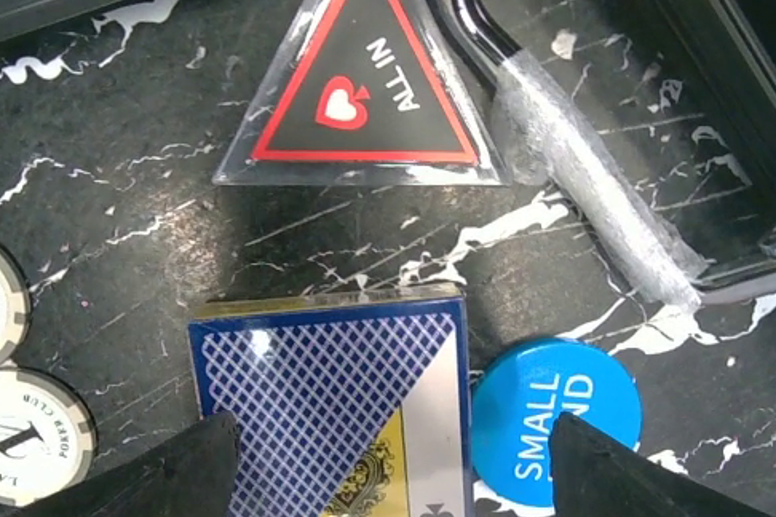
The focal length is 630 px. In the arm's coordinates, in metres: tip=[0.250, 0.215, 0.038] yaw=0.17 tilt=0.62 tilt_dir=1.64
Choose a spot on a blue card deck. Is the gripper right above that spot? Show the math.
Blue card deck: at (347, 458)
Where the gripper would land: (387, 420)
Error right in the image ≈ -0.010 m
Error up in the image ≈ -0.010 m
Image right, in the arm's axes = (cos(yaw), sin(yaw)) = (cos(0.17), sin(0.17)) = (0.986, 0.169)
Image up, in the arm's axes = (-sin(yaw), cos(yaw)) = (-0.169, 0.986)
Move = error right * image right + error up * image up = -0.010 * (0.986, 0.169) + (-0.010) * (-0.169, 0.986) = (-0.008, -0.012) m
Target = tip + move = (0.250, 0.215) + (-0.008, -0.012) = (0.242, 0.203) m
Length of the move = sqrt((-0.008)^2 + (-0.012)^2) = 0.014 m
Lined up (within 0.02 m)? 0.014 < 0.02, so yes
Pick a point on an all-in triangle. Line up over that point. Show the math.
All-in triangle: at (368, 83)
Where the gripper would land: (387, 420)
Error right in the image ≈ -0.004 m
Error up in the image ≈ 0.079 m
Image right, in the arm's axes = (cos(yaw), sin(yaw)) = (cos(0.17), sin(0.17)) = (0.986, 0.169)
Image up, in the arm's axes = (-sin(yaw), cos(yaw)) = (-0.169, 0.986)
Move = error right * image right + error up * image up = -0.004 * (0.986, 0.169) + 0.079 * (-0.169, 0.986) = (-0.017, 0.077) m
Target = tip + move = (0.250, 0.215) + (-0.017, 0.077) = (0.233, 0.292) m
Length of the move = sqrt((-0.017)^2 + 0.077^2) = 0.079 m
Lined up before moving (within 0.02 m)? 0.079 >= 0.02, so no
